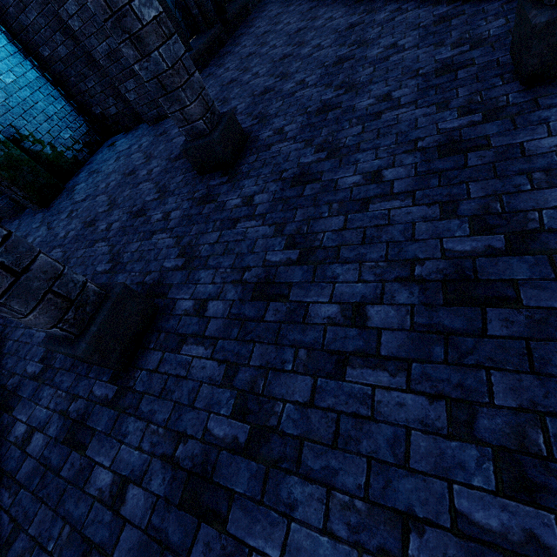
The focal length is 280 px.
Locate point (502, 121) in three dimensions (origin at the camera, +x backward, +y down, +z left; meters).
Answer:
(-2.43, -1.37, -1.96)

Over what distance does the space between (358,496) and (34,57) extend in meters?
11.7

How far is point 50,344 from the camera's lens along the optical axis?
99.7 inches

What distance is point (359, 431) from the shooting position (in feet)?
5.19

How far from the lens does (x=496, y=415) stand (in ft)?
4.51

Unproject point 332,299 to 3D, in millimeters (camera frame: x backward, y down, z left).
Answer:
(-2145, 164, -412)

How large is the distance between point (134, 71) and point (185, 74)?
181 inches

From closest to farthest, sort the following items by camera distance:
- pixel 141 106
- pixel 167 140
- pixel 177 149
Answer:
pixel 177 149
pixel 167 140
pixel 141 106

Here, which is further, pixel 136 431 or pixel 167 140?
pixel 167 140

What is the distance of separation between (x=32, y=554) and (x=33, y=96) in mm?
10204

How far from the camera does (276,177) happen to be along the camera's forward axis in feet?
11.4

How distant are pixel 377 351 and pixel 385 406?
332 millimetres

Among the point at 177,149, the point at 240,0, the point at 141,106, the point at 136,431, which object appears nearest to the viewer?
the point at 136,431

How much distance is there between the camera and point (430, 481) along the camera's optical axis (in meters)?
1.34

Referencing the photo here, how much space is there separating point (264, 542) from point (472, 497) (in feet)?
3.48

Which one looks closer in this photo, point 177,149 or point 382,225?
point 382,225

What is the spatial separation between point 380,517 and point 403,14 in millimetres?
6722

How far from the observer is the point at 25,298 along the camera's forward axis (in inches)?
81.8

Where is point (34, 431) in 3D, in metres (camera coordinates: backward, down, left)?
(-2.74, 1.50, 2.40)

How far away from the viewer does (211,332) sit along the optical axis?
248 centimetres

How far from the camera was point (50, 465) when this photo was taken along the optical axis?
241 centimetres

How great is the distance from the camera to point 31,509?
223 cm

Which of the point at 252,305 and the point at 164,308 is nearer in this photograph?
the point at 252,305
